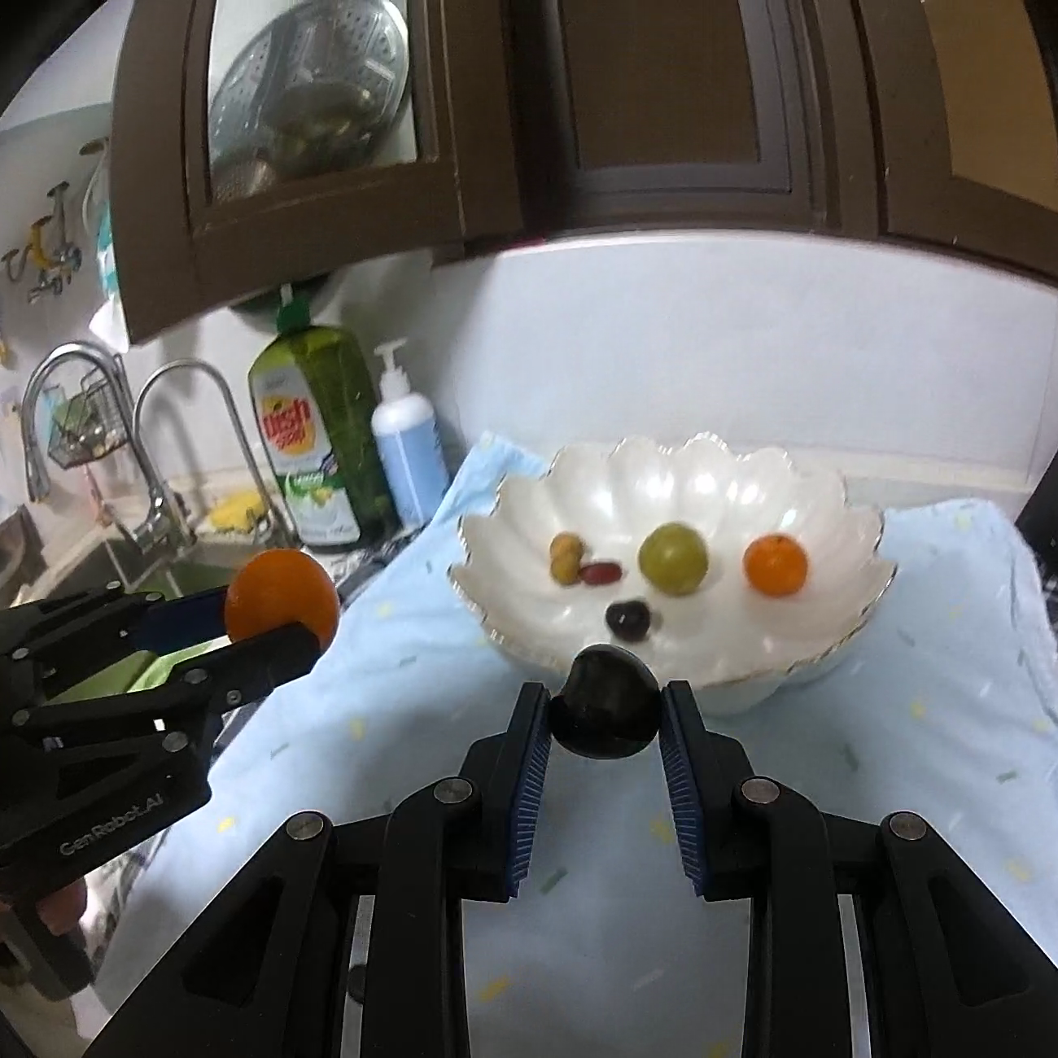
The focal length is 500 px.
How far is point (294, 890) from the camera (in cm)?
5.0
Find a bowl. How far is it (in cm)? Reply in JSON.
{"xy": [735, 640], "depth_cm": 31.1}
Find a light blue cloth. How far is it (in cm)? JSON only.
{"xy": [947, 714], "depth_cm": 24.3}
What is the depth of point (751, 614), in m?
0.330
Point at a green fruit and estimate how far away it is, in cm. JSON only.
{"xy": [671, 556], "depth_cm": 33.2}
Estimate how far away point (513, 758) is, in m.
0.091
